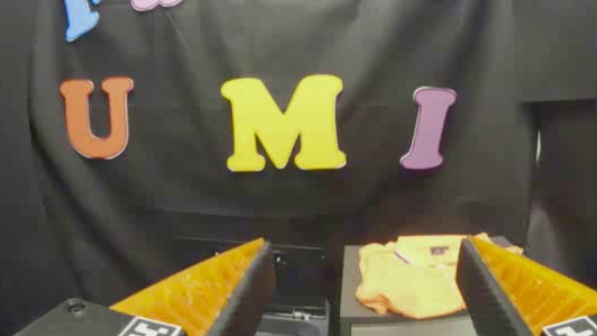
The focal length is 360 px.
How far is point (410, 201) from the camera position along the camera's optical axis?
1.11 metres

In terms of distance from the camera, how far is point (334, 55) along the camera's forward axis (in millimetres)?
1014

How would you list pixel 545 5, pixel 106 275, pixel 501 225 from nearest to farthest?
1. pixel 545 5
2. pixel 501 225
3. pixel 106 275

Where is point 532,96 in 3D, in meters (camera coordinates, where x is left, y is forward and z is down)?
(-0.709, 0.916, -0.229)

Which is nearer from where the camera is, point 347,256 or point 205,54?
point 347,256

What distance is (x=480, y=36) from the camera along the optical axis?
3.150 feet

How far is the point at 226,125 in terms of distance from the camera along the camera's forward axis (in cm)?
108.3

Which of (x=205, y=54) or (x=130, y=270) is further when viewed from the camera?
(x=130, y=270)

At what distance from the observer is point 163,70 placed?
107.9 centimetres

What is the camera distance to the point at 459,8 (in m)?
0.94

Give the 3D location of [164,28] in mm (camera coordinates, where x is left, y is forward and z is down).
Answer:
(464, 1050, -489)

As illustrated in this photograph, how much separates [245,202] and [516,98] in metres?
0.93

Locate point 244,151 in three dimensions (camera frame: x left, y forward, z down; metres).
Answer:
(0.166, 1.093, -0.054)

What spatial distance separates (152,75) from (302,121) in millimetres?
531

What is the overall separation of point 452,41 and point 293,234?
33.74 inches

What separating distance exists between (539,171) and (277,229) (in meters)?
0.86

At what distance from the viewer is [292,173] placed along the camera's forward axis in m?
1.10

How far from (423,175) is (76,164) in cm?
122.7

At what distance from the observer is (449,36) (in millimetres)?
961

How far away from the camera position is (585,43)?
0.65 metres

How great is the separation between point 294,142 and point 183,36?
20.41 inches

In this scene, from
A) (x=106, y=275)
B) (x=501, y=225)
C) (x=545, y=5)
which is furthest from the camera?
(x=106, y=275)
